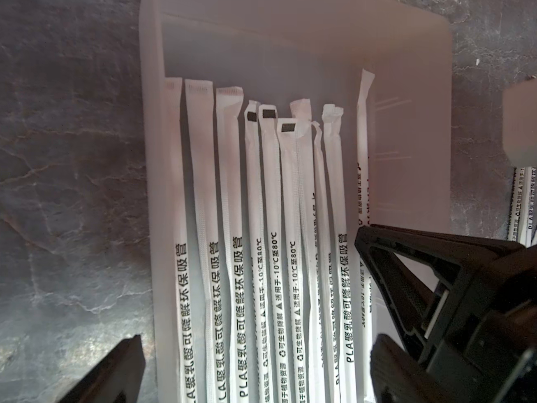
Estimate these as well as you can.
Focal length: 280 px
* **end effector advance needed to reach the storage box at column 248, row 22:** 12.4 cm.
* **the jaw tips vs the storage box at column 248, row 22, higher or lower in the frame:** Lower.
